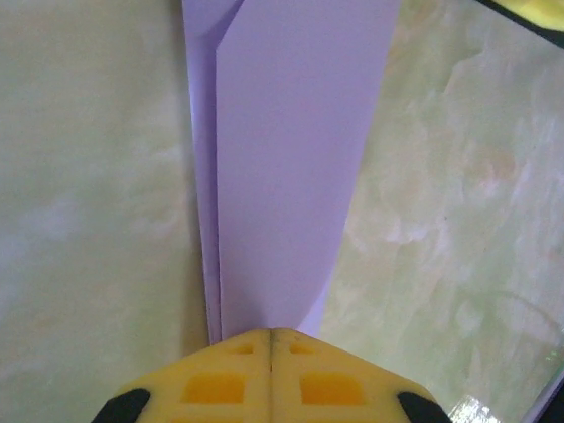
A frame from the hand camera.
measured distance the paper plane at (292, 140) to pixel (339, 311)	53 millimeters
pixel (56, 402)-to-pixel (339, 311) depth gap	45 millimeters
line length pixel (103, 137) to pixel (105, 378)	45 millimeters
